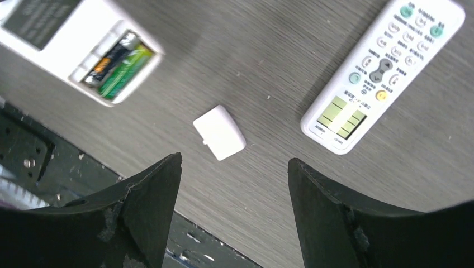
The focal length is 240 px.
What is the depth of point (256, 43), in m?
0.210
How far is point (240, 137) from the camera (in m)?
0.236
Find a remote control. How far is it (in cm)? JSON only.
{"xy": [415, 25], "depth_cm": 16.8}
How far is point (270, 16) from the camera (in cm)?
20.1
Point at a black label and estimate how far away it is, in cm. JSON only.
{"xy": [38, 17], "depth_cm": 12.1}
